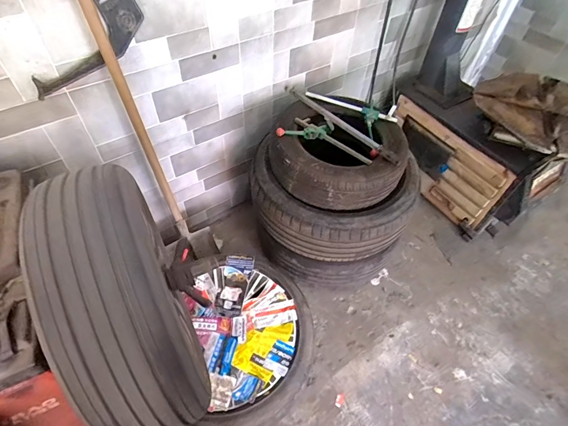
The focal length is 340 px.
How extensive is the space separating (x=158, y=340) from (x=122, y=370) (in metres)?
0.075

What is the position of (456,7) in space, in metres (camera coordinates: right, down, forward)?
(0.895, -1.063, 1.767)

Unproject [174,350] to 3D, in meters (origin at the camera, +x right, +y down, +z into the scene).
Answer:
(-0.200, 0.251, 0.620)

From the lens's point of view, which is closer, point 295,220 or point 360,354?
point 295,220

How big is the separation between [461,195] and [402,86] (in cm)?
83.1

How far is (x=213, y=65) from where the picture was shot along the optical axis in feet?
4.162

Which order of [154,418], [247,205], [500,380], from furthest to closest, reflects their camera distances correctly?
[247,205]
[500,380]
[154,418]

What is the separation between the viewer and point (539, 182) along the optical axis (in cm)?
151.9

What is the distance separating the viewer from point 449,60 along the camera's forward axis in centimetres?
183.1

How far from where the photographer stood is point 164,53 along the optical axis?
1129 millimetres

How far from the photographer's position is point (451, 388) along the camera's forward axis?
1369mm

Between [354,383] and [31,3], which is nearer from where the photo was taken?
[31,3]

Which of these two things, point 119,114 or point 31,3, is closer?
point 31,3

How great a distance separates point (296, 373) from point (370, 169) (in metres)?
0.768

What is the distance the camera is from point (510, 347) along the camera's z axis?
4.754 feet

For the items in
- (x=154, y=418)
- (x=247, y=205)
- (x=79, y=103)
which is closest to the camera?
(x=154, y=418)

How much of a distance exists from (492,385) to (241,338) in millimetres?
1017

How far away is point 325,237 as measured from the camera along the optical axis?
125.9 cm

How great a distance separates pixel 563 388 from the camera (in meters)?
1.338

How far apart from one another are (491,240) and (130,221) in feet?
5.624

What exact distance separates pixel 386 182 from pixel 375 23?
3.002ft

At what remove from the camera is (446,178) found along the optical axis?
1777mm

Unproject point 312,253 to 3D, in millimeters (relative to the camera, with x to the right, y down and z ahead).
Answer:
(114, 162, 1375)
